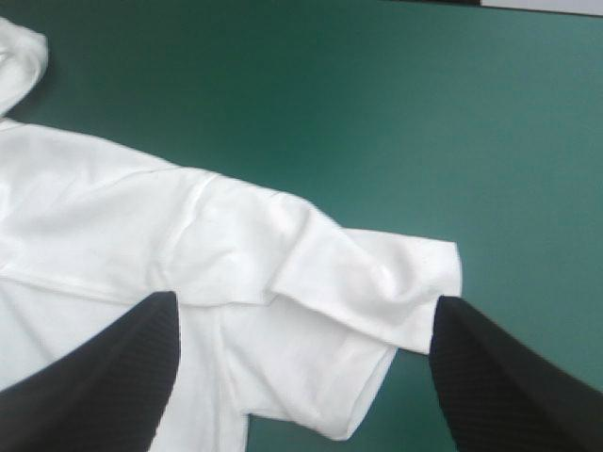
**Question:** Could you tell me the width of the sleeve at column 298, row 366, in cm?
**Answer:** It measures about 5.9 centimeters.

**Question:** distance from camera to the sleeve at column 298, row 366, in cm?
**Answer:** The depth is 25.4 centimeters.

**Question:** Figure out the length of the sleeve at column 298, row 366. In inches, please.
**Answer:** around 3.4 inches

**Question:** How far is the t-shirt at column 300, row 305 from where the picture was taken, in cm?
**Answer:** Roughly 26.6 centimeters.

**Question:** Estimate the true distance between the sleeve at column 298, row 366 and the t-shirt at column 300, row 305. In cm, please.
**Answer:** I get 3.3 centimeters.

